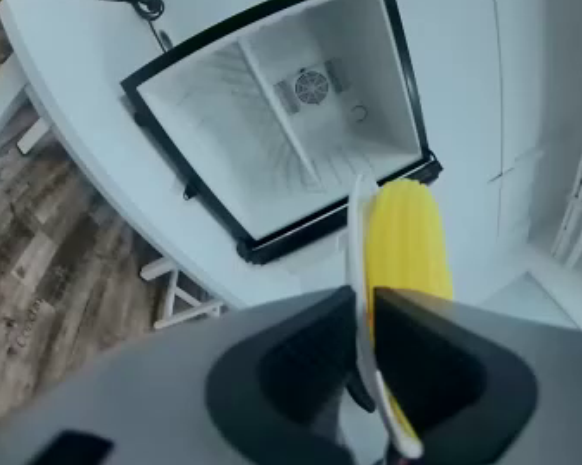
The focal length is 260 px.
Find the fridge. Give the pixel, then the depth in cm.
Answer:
(291, 108), 58.7 cm

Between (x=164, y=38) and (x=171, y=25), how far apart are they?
3.8 centimetres

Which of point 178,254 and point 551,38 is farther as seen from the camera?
point 551,38

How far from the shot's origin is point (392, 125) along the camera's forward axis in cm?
53.0

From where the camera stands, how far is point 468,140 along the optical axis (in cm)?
122.7

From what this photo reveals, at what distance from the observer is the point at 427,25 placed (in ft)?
2.54

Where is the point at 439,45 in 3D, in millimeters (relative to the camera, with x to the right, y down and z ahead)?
(643, -835, 840)

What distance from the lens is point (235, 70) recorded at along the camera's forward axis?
514mm

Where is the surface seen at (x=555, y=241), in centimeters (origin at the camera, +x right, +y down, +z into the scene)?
(262.4, 28.0, 185.0)

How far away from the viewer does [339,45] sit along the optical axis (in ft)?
1.59

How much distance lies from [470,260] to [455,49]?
199.0 cm

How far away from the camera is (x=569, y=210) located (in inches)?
57.13

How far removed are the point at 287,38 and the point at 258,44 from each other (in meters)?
0.07

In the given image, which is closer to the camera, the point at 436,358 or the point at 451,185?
the point at 436,358

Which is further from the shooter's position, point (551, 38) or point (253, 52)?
point (551, 38)

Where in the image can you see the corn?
(408, 246)

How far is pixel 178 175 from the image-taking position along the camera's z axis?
483 millimetres

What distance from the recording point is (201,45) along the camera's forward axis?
321 mm

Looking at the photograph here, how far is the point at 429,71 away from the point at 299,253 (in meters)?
1.04
